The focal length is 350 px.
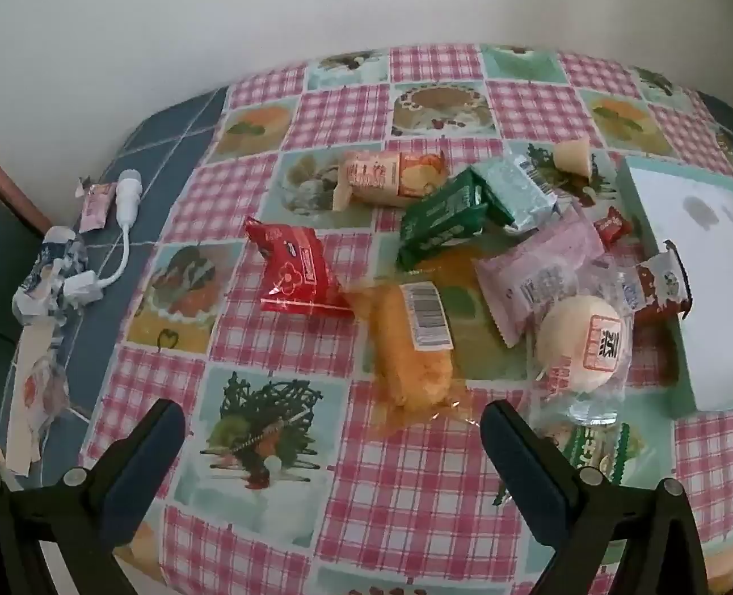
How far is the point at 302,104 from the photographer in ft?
1.35

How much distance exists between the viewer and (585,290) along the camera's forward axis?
0.615 ft

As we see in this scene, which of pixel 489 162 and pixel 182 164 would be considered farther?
pixel 182 164

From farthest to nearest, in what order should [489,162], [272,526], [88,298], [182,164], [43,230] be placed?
[43,230] → [182,164] → [88,298] → [489,162] → [272,526]

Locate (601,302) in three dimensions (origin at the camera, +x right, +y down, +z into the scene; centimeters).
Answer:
(13.7, 0.2, 16.9)

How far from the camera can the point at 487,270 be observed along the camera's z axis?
22.8cm

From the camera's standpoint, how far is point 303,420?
22.6 cm

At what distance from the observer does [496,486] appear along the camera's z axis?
7.11 inches

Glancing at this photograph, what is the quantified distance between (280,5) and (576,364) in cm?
59.9

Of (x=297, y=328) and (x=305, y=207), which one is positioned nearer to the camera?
(x=297, y=328)

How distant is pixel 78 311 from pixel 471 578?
0.47m

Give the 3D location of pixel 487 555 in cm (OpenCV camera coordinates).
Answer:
(7.5, 14.9, 15.5)

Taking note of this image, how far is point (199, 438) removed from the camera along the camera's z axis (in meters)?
0.23

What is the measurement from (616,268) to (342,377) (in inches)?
8.43

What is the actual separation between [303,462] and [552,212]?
0.25 metres

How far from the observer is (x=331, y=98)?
0.40 meters

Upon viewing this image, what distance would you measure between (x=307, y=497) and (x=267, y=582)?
2.72 inches

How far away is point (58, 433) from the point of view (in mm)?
249

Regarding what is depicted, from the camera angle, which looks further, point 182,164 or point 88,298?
point 182,164

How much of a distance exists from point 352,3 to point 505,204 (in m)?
0.42

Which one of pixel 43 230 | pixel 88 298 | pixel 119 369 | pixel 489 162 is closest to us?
pixel 489 162

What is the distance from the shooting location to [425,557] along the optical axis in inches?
6.35

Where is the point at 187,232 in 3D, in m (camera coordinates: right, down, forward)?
(-0.197, -0.073, 0.346)
